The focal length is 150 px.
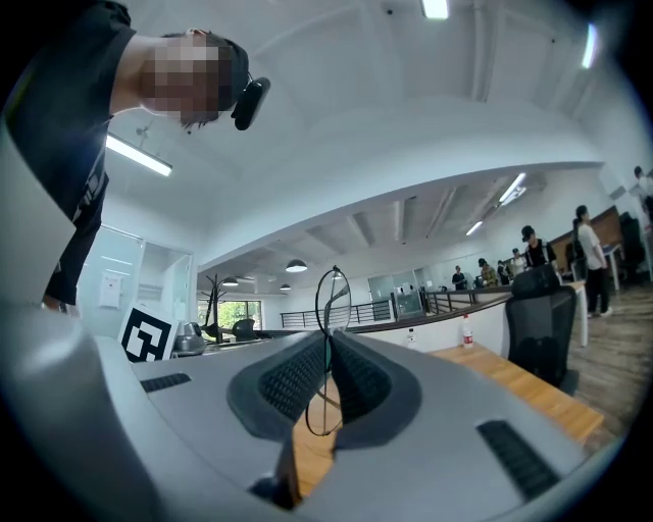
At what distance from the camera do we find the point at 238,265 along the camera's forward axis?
17.118ft

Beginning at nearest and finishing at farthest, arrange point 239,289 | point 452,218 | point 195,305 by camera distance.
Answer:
point 195,305
point 452,218
point 239,289

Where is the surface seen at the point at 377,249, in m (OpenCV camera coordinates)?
(1.959, -0.352, 6.037)

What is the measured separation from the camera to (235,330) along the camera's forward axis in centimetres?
123.8

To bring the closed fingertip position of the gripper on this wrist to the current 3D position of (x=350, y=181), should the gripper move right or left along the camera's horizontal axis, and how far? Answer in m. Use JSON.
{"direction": "right", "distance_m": 0.237}

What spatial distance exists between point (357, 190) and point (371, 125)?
1062 mm

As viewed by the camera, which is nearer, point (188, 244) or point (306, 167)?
point (306, 167)

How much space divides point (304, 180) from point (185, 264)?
267.7 centimetres

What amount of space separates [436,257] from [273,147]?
5.890m

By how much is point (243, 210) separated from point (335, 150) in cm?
162.5

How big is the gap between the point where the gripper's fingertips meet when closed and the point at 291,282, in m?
6.928

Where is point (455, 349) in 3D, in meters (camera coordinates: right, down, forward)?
(0.853, 0.613, 0.766)

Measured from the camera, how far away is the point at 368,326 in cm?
115.3

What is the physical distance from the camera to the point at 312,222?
5.522 ft

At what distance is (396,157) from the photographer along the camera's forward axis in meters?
1.354

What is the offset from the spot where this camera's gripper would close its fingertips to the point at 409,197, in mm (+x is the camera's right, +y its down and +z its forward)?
(816, -659, 1267)

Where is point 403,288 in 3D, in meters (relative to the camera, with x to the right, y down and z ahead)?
(2.897, 1.161, 5.540)

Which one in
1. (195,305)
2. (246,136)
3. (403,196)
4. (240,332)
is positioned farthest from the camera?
(195,305)

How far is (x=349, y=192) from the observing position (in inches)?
58.00

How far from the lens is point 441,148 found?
1.171 m

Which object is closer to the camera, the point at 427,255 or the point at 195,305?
the point at 195,305

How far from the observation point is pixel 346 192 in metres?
1.489

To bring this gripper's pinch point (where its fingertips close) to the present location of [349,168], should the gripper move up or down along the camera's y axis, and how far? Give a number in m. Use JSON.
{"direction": "up", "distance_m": 1.039}

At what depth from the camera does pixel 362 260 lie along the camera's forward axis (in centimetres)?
618.0

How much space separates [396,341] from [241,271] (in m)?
5.660

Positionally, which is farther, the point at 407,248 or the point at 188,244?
the point at 407,248

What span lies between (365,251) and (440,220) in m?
2.987
